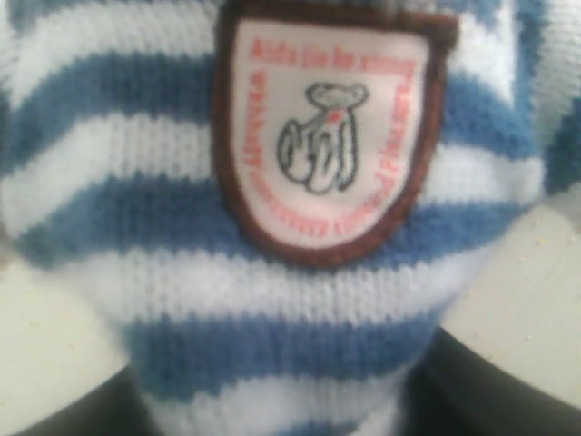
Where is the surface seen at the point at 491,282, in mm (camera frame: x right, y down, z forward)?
(92, 39, 206)

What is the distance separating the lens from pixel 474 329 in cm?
21.2

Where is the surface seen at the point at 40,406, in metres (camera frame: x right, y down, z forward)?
(-0.133, 0.112, 0.242)

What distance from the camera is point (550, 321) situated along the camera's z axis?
0.677 feet

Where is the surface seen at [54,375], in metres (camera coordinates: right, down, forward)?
(-0.123, 0.093, 0.237)

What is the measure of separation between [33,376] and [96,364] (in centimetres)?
3.9

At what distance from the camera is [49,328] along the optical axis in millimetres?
232

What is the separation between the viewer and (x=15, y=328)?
9.26 inches

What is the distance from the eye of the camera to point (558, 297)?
0.203 m

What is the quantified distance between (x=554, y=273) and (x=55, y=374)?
25.0 cm

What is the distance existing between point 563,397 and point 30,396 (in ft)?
0.890

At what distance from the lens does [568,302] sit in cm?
20.3

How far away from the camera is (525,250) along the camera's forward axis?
200 mm

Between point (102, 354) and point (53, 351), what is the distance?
0.028 meters

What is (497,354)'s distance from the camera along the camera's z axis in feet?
0.700

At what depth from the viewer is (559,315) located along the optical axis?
0.205m

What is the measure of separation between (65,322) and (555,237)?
0.776ft

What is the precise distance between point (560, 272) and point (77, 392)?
0.244 meters
